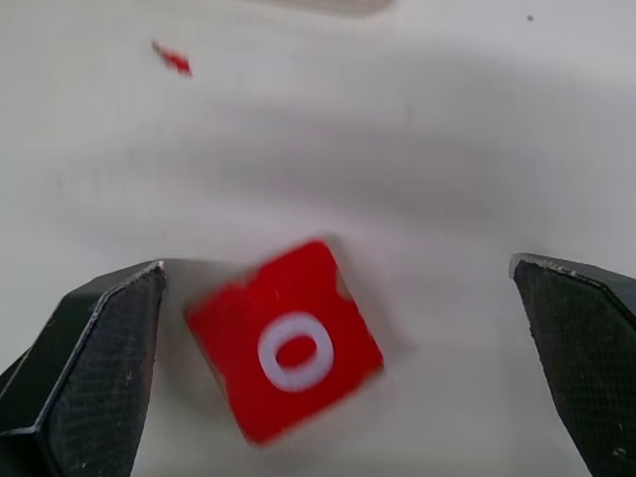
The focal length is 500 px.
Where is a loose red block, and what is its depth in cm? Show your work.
Location: (284, 356)
Edges: (219, 376), (357, 306)
Apparent size = sqrt((357 - 219)^2 + (376 - 306)^2) = 155 px
Physical size ≈ 3.0 cm
Depth = focal length * physical size / apparent size = 500 * 3.0 / 155 = 9.7 cm
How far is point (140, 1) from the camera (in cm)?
10.8
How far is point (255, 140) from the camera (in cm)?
10.8
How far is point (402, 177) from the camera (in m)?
0.110
